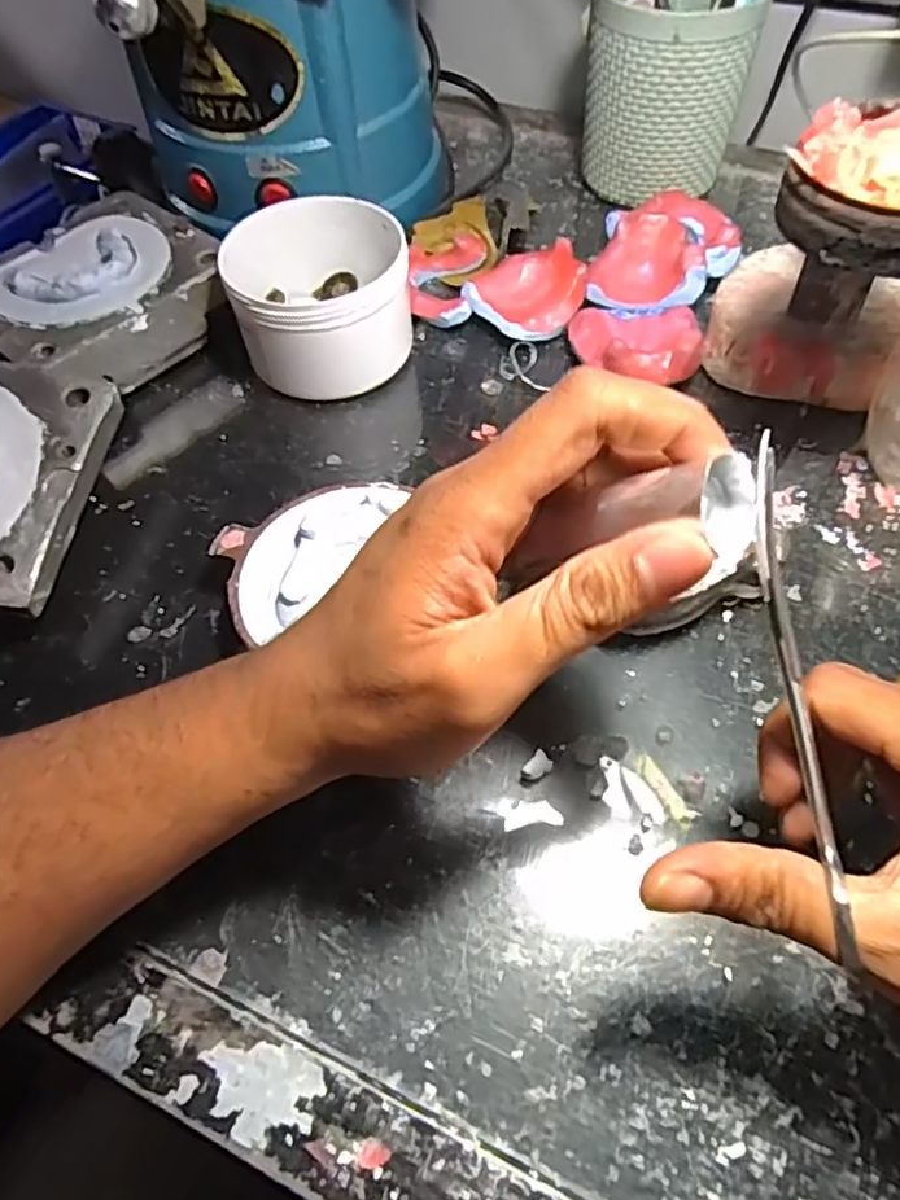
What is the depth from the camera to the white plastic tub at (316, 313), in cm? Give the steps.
Opposite edges: (314, 196), (314, 401)
Actual span across the view ≈ 11.0 cm
Apparent span = 401 − 196 = 205 px
Focal length ≈ 740 px
Distance from the camera = focal length × actual span ÷ apparent span = 740 × 11.0 ÷ 205 = 39.7 cm
